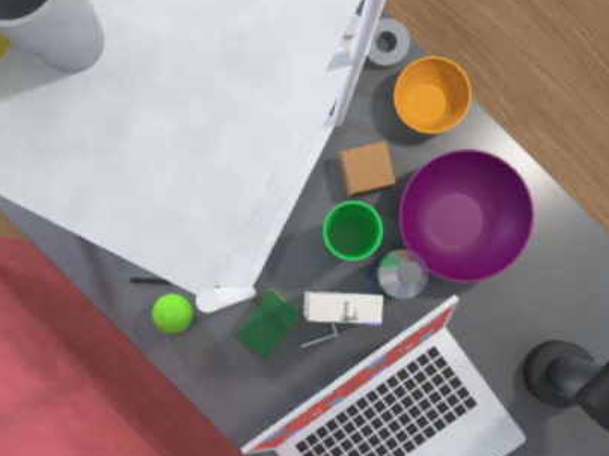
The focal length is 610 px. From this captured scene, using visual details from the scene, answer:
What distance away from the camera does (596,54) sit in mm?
1748

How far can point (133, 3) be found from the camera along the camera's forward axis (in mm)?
439

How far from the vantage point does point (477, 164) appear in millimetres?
933

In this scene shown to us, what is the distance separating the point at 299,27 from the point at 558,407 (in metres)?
0.723

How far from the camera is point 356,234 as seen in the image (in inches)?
37.29

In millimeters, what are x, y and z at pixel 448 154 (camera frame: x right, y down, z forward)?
(205, -102, 909)

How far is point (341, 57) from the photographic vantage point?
703 mm

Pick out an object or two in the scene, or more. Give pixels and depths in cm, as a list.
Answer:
- sponge [267,324]: 90.0 cm
- bowl [431,95]: 97.1 cm
- box [342,307]: 76.3 cm

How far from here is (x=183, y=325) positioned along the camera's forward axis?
0.887 metres

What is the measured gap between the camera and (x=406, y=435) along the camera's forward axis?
0.911 metres

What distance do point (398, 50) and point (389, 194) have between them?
214 millimetres

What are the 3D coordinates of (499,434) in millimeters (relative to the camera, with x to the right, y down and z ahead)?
(297, 316, 917)

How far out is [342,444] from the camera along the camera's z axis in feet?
2.974

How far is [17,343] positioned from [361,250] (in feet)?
1.870
